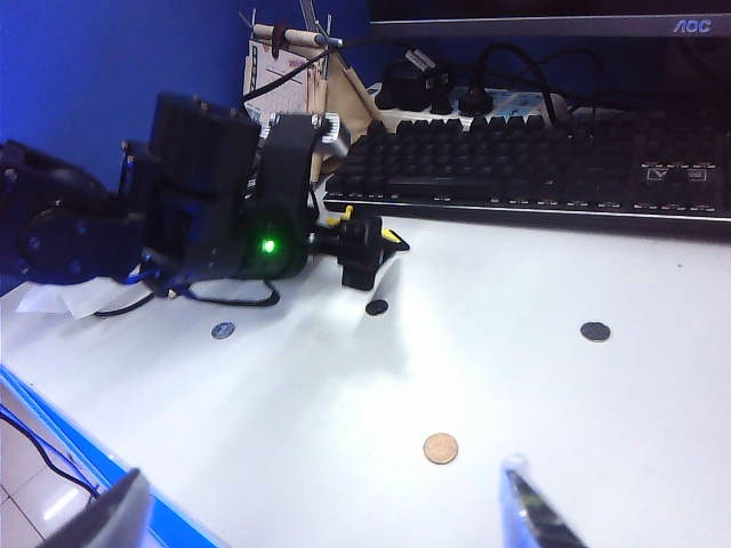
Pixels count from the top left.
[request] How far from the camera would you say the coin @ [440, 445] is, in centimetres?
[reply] Its depth is about 31.0 cm.
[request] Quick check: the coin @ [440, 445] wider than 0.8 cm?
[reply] Yes.
